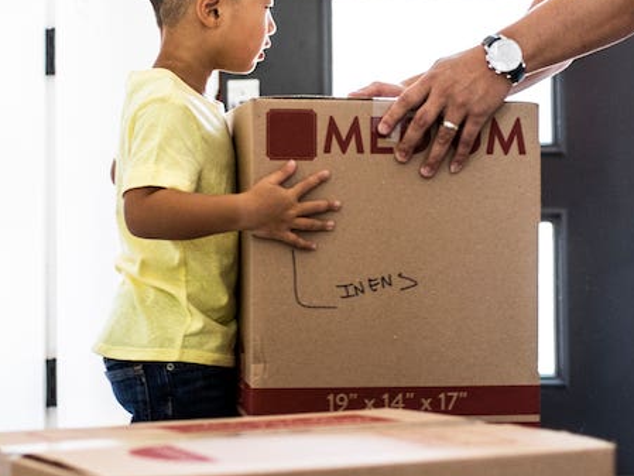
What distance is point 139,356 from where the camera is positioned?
1.48 m

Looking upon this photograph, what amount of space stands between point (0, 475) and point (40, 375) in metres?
1.81

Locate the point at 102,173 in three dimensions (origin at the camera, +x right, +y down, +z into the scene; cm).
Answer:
(-47, -14, 288)

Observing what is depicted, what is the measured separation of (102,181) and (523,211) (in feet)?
5.55

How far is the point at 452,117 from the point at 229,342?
0.39 metres

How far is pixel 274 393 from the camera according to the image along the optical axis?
131cm

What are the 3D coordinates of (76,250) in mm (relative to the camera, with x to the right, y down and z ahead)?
(-495, 26, 2687)

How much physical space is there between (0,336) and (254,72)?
845 millimetres

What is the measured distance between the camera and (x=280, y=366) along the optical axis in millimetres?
1306

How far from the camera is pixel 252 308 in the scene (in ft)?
4.28

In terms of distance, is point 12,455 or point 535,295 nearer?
point 12,455

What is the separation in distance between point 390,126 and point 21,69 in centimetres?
127

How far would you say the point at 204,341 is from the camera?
147 cm

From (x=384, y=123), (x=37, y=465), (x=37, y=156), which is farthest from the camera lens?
(x=37, y=156)

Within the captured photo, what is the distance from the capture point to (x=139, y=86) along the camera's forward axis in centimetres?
152

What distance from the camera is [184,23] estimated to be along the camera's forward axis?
1673 mm

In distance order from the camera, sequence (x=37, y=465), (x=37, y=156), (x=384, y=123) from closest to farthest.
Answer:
(x=37, y=465)
(x=384, y=123)
(x=37, y=156)

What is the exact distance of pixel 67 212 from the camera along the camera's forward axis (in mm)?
2641

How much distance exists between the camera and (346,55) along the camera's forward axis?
9.35 feet

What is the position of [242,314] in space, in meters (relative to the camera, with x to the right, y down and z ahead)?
(-0.08, 0.08, 1.41)

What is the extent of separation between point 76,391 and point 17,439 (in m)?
1.92

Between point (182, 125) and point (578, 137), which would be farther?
point (578, 137)
